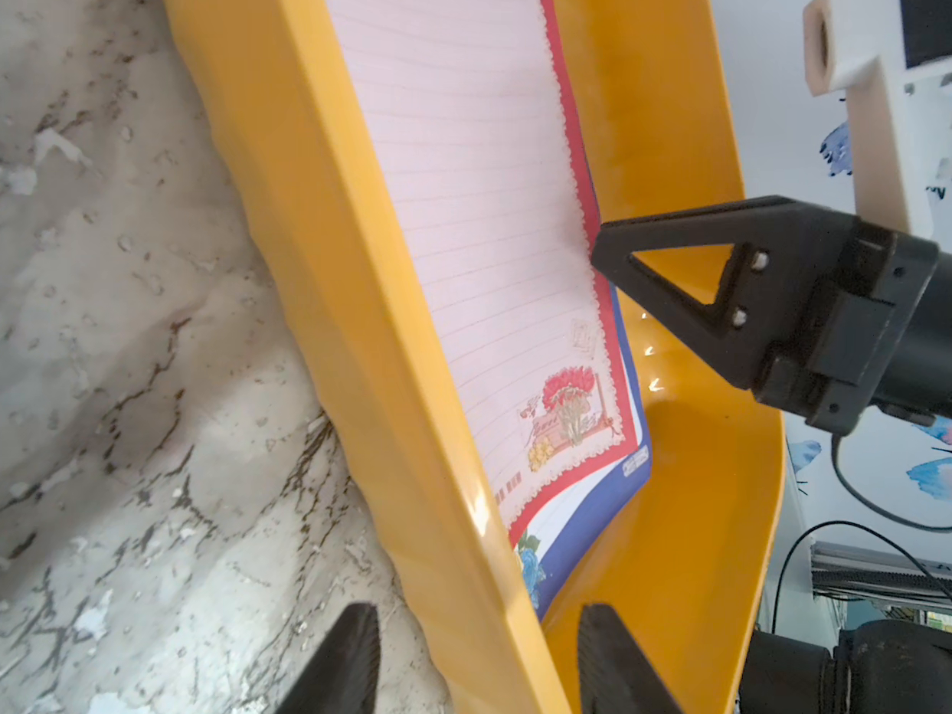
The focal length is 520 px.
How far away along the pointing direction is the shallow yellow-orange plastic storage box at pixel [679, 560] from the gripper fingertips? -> approx. 11.1 cm
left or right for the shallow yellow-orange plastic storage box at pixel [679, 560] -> right
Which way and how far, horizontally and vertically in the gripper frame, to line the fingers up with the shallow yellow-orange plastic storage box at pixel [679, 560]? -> 9.8 cm to the right, then 11.4 cm down
